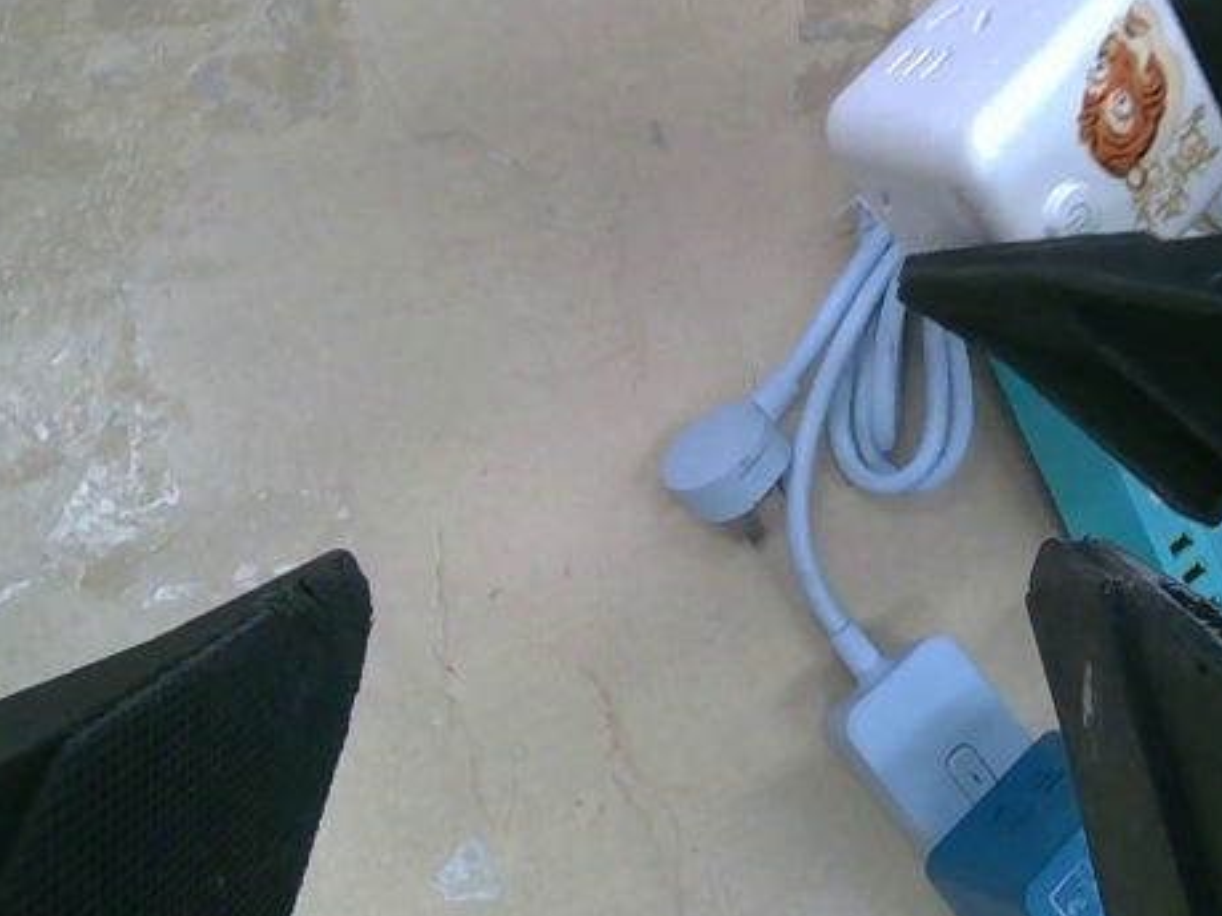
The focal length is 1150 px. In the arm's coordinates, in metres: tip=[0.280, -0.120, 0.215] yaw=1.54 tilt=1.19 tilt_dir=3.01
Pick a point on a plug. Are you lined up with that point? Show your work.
Plug: at (728, 456)
Spot straight below the gripper: (568, 672)
Gap right in the image ≈ 0.040 m
Gap up in the image ≈ 0.061 m
Image right, in the arm's axes = (cos(yaw), sin(yaw)) = (cos(1.54), sin(1.54)) = (0.031, 1.000)
Image up, in the arm's axes = (-sin(yaw), cos(yaw)) = (-1.000, 0.031)
Move = gap right × image right + gap up × image up = 0.040 × (0.031, 1.000) + 0.061 × (-1.000, 0.031) = (-0.060, 0.042) m
Target = tip + move = (0.280, -0.120) + (-0.060, 0.042) = (0.220, -0.078) m
Distance to move = √((-0.060)² + 0.042²) = 0.073 m
Lined up (within 0.02 m)? 0.073 ≥ 0.02, so no
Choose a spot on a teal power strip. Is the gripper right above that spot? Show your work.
Teal power strip: at (1114, 509)
Spot straight below the gripper: (568, 672)
Gap right in the image ≈ 0.161 m
Gap up in the image ≈ 0.050 m
Image right, in the arm's axes = (cos(yaw), sin(yaw)) = (cos(1.54), sin(1.54)) = (0.031, 1.000)
Image up, in the arm's axes = (-sin(yaw), cos(yaw)) = (-1.000, 0.031)
Move = gap right × image right + gap up × image up = 0.161 × (0.031, 1.000) + 0.050 × (-1.000, 0.031) = (-0.045, 0.163) m
Target = tip + move = (0.280, -0.120) + (-0.045, 0.163) = (0.235, 0.043) m
Distance to move = √((-0.045)² + 0.163²) = 0.169 m
Lined up (within 0.02 m)? 0.169 ≥ 0.02, so no
